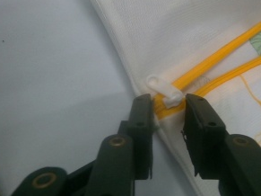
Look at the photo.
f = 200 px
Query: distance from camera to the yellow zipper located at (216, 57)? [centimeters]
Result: Approx. 13 cm.
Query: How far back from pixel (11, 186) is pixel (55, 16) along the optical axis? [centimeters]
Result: Approx. 2 cm.
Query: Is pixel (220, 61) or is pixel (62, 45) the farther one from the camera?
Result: Pixel (220, 61).
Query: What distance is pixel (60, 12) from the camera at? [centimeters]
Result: Approx. 12 cm.
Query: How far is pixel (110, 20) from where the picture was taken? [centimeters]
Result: Approx. 10 cm.
